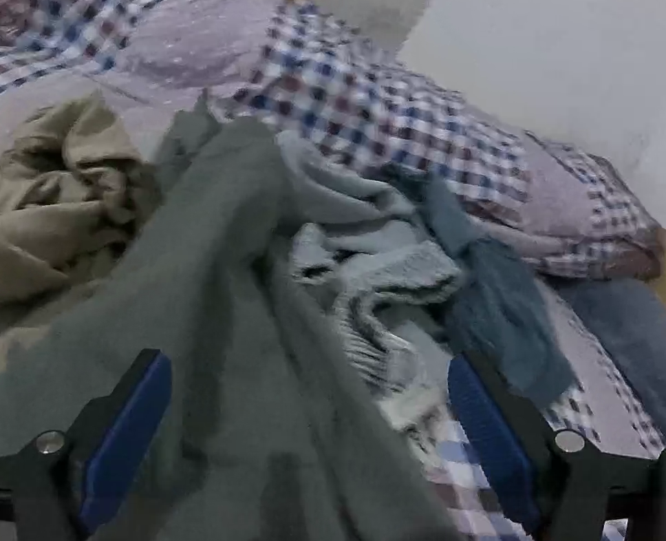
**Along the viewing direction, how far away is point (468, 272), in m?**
0.437 m.

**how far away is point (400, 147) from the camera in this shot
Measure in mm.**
770 mm.

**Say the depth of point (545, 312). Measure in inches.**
17.5 in.

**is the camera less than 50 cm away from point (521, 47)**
Nope.

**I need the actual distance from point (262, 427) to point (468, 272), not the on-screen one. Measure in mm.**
304 mm.

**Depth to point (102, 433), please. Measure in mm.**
69 mm.

